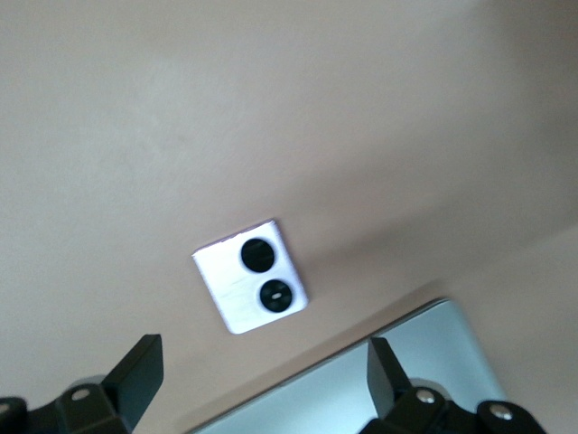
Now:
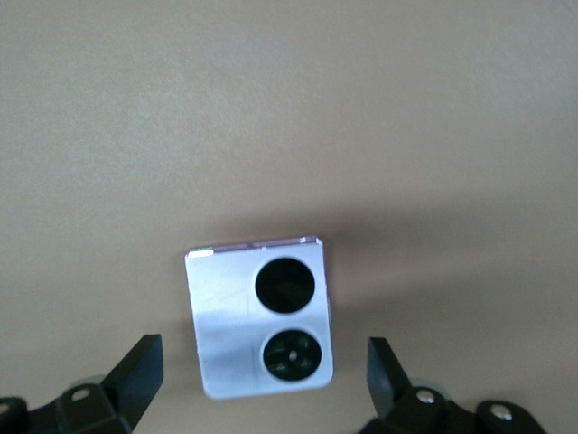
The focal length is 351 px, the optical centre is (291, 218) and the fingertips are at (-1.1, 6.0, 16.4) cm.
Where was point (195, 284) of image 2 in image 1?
[204, 269]
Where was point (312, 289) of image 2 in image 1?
[275, 253]
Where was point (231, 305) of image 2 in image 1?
[229, 276]
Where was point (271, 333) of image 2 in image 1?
[258, 286]
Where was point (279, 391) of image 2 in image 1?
[276, 318]
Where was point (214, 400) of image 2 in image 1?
[239, 336]
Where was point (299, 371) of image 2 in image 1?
[282, 302]
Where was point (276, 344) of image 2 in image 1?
[264, 291]
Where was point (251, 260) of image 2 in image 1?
[233, 246]
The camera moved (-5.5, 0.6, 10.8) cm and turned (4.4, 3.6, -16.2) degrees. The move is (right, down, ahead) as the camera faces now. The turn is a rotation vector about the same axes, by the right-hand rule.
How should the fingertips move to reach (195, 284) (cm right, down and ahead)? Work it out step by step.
Match in image 1: (204, 269)
Lens distortion: small
Without the rotation = (204, 269) rotated by (-4.4, -3.6, 16.2) degrees = (164, 267)
Parallax in x = 164 - 195 = -31 px
Pixels from centre = 164 - 291 = -127 px
Depth = (focal length · move right - pixels from centre · move ahead) / parallax = (351 · (-5.5) - (-127) · 10.8) / (-31) = (-1930.5 - (-1371.6)) / (-31) = -558.9 / (-31) = 18.0 cm
Right of the camera = (x - centre x) · depth / focal length = (195 - 291) · 18.0 / 351 = -4.9 cm
Down from the camera = (y - centre y) · depth / focal length = (284 - 218) · 18.0 / 351 = 3.4 cm
Offset = (right, down, depth) - fingertips = (-4.9, 3.4, 18.0) - (-1.1, 6.0, 16.4) = (-3.8, -2.6, 1.6) cm
Would the fingertips close on that exact spot? no
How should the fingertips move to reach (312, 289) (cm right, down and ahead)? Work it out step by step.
Match in image 1: (275, 253)
Lens distortion: small
Without the rotation = (275, 253) rotated by (-4.4, -3.6, 16.2) degrees = (240, 271)
Parallax in x = 240 - 312 = -72 px
Pixels from centre = 240 - 291 = -51 px
Depth = (focal length · move right - pixels from centre · move ahead) / parallax = (351 · (-5.5) - (-51) · 10.8) / (-72) = (-1930.5 - (-550.8)) / (-72) = -1379.7 / (-72) = 19.2 cm
Right of the camera = (x - centre x) · depth / focal length = (312 - 291) · 19.2 / 351 = 1.1 cm
Down from the camera = (y - centre y) · depth / focal length = (289 - 218) · 19.2 / 351 = 3.9 cm
Offset = (right, down, depth) - fingertips = (1.1, 3.9, 19.2) - (-1.1, 6.0, 16.4) = (2.2, -2.1, 2.8) cm
Would the fingertips close on that exact spot? no
